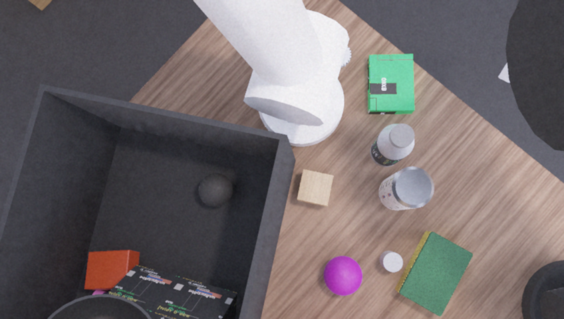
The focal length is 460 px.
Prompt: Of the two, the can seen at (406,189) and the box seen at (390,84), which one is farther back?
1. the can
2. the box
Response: 2

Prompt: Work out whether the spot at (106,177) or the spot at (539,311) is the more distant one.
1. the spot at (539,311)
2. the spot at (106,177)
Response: 2

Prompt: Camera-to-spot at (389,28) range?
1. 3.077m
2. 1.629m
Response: 2

